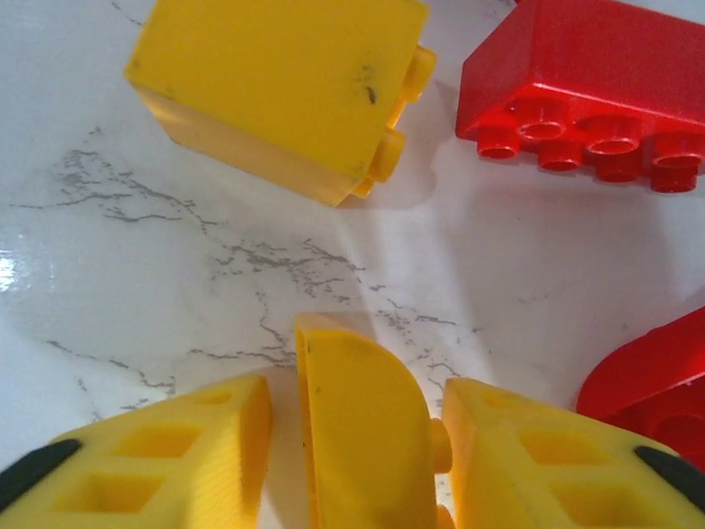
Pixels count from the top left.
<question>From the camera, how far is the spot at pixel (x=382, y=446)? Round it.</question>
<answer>0.07 m.</answer>
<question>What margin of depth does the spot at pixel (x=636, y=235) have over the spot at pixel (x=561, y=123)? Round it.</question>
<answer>0.03 m.</answer>
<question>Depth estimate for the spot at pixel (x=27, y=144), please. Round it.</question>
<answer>0.09 m.</answer>
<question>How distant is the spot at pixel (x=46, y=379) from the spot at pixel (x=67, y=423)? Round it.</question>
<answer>0.01 m.</answer>
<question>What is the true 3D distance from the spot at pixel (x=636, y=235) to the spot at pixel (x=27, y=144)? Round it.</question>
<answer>0.14 m.</answer>
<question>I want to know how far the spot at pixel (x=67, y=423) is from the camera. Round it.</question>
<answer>0.09 m.</answer>
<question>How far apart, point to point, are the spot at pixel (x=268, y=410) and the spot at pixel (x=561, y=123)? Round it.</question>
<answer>0.08 m.</answer>
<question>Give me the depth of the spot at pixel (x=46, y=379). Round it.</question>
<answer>0.09 m.</answer>
